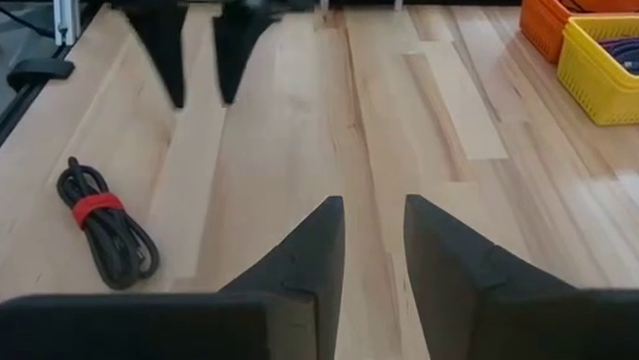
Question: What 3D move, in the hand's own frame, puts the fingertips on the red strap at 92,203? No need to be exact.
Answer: left by 19 cm / down by 8 cm / forward by 16 cm

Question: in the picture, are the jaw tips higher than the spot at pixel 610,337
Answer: yep

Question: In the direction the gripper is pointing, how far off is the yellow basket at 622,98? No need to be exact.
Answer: 27 cm

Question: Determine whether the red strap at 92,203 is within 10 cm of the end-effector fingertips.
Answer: nope

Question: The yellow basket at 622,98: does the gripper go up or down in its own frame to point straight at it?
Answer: down

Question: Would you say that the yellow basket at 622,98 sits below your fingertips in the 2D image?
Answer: nope

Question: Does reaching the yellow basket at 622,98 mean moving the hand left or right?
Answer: right

